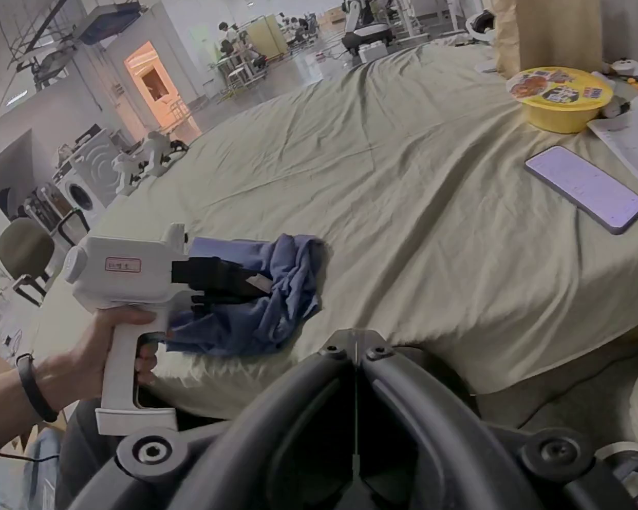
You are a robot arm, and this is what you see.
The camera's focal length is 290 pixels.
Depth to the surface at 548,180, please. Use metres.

0.27 metres

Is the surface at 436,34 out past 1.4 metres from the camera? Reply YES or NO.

YES

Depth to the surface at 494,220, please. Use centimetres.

28 centimetres

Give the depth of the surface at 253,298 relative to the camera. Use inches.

13 inches

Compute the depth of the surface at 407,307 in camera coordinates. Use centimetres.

26 centimetres

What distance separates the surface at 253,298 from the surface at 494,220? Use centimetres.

28 centimetres

